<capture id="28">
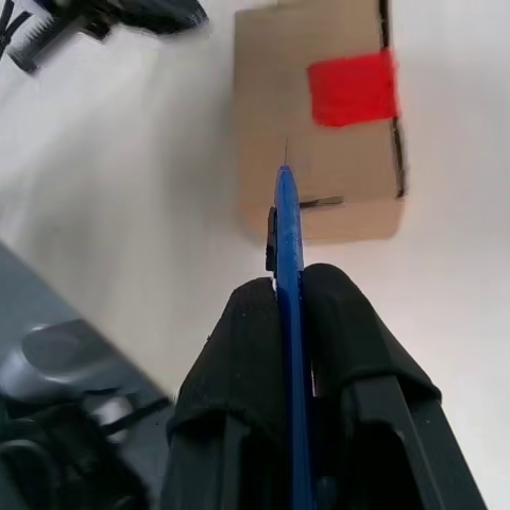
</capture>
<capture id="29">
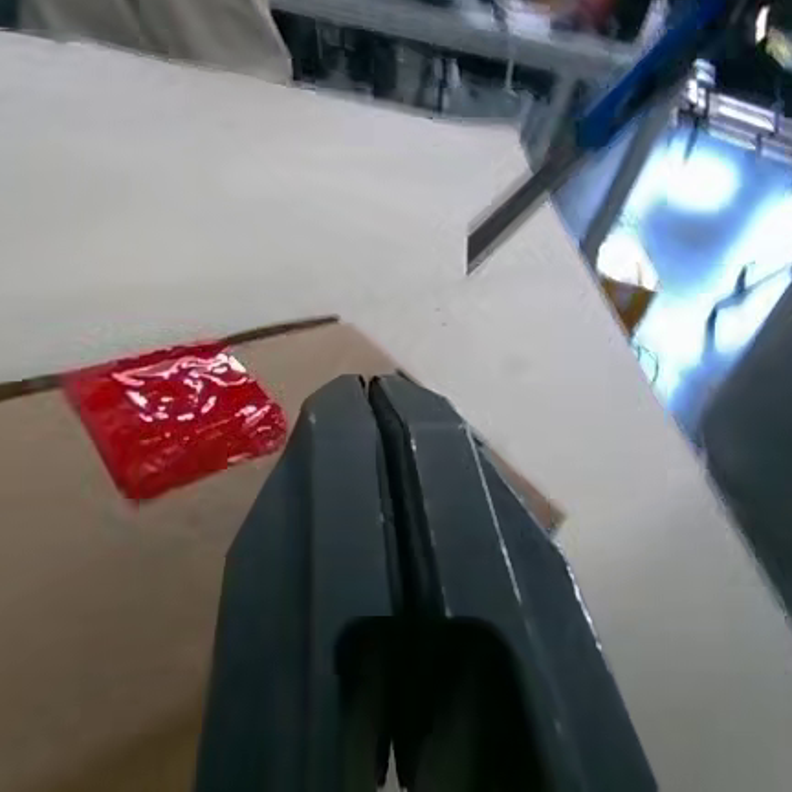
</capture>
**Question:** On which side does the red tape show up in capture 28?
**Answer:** Right

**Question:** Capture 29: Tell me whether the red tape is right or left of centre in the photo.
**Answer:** Left

